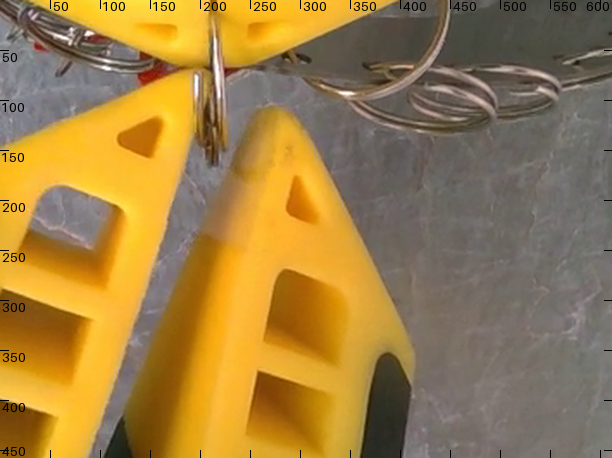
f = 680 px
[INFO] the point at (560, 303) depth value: 0.372 m
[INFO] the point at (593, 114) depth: 0.312 m
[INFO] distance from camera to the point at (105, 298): 0.072 m
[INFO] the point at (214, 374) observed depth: 0.077 m
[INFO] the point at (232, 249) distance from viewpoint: 0.085 m
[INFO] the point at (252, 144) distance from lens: 0.091 m
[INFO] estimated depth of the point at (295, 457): 0.078 m
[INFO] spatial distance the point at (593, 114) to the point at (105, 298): 0.286 m
